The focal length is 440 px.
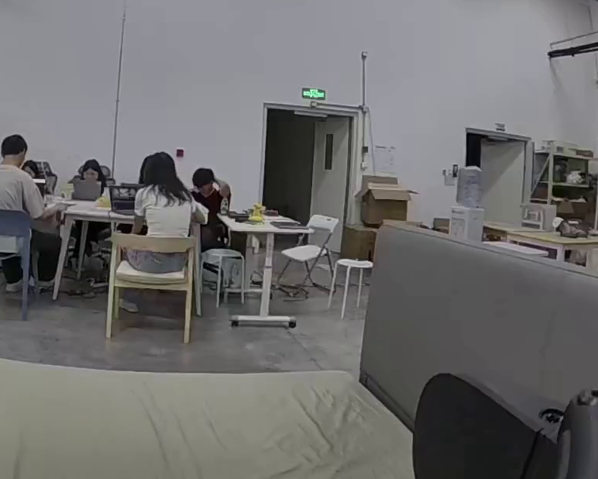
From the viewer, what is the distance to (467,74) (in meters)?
7.387

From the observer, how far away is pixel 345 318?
12.440 feet

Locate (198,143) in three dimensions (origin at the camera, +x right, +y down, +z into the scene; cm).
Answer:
(-136.1, -132.6, 586.2)

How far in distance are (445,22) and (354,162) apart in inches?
124.85

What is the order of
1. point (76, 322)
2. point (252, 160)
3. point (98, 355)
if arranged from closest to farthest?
1. point (98, 355)
2. point (76, 322)
3. point (252, 160)

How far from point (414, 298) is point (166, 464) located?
735mm

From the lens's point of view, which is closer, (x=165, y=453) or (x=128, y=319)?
(x=165, y=453)

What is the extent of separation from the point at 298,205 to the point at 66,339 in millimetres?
5290

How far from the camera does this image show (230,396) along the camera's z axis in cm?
124.6

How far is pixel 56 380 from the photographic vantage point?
3.667 feet

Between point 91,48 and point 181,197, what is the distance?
12.385 ft

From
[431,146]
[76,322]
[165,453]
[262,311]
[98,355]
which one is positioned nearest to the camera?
[165,453]

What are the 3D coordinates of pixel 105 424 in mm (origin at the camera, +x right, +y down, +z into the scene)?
(-444, 476, 970)

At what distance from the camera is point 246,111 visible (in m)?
6.043

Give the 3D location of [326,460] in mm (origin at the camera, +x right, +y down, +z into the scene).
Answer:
(91, 516, 983)

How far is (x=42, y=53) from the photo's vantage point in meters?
4.864

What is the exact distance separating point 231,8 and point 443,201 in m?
4.676

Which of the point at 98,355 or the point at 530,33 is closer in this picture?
the point at 98,355

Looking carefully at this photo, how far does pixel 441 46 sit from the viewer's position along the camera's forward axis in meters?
7.113

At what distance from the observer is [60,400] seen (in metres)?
1.017

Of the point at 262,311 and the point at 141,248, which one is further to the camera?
the point at 262,311

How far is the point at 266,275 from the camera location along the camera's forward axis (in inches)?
129.41

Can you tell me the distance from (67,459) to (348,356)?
231.0 centimetres
